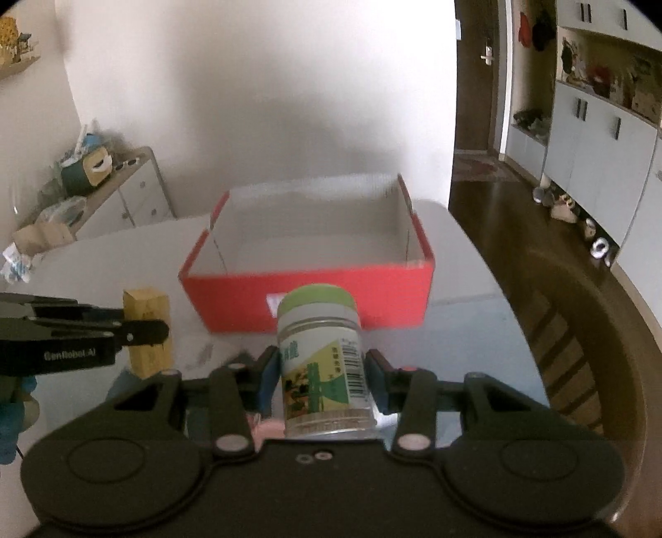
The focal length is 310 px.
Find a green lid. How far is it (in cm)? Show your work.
Position in the image: (309, 294)
Endpoints: (280, 302), (351, 295)
Size in pixels = √((351 − 280)² + (302 − 295)²) = 71 px
Physical size ≈ 3.7 cm
Distance = focal length × physical size ÷ size in pixels = 310 × 3.7 ÷ 71 = 16.2 cm
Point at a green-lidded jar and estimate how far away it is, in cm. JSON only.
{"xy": [325, 389], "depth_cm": 12.2}
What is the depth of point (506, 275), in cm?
140.9
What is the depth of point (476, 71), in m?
1.964
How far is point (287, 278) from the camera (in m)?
0.298
